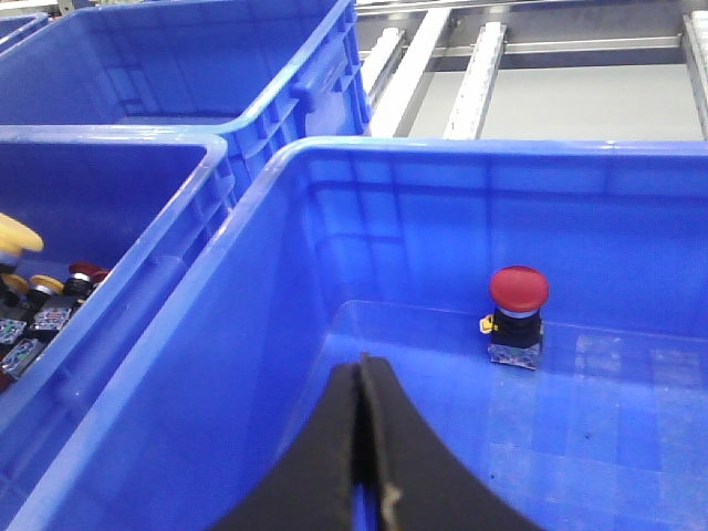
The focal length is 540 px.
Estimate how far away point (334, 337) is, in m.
0.432
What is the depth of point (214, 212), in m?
0.369
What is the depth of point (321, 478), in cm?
7.3
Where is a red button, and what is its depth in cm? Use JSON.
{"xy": [517, 287], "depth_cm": 34.5}
